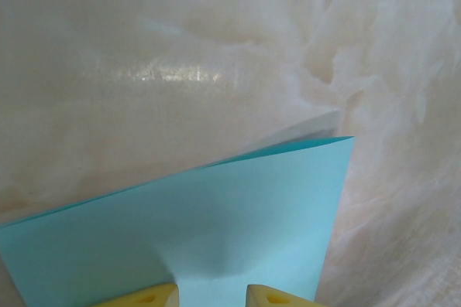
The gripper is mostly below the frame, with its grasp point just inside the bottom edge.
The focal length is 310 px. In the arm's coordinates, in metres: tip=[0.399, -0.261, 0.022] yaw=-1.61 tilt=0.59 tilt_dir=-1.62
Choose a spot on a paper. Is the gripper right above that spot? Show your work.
Paper: at (224, 226)
Going straight down, the gripper lands at: (200, 287)
Offset right in the image ≈ 0.008 m
Offset up in the image ≈ 0.021 m
Image right, in the arm's axes = (cos(yaw), sin(yaw)) = (cos(-1.61), sin(-1.61)) = (-0.039, -0.999)
Image up, in the arm's axes = (-sin(yaw), cos(yaw)) = (0.999, -0.039)
Move = offset right × image right + offset up × image up = 0.008 × (-0.039, -0.999) + 0.021 × (0.999, -0.039) = (0.021, -0.009) m
New position = tip + move = (0.399, -0.261) + (0.021, -0.009) = (0.420, -0.270) m
Distance to move = √(0.021² + (-0.009)²) = 0.023 m
Lined up (within 0.02 m)? 0.023 ≥ 0.02, so no
